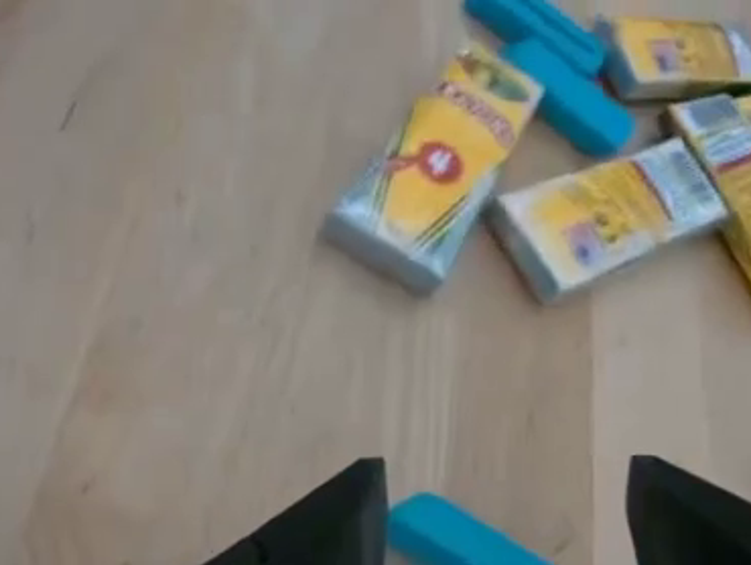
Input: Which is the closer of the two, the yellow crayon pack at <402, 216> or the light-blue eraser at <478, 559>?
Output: the light-blue eraser
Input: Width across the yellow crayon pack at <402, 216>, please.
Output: approximately 3.5 cm
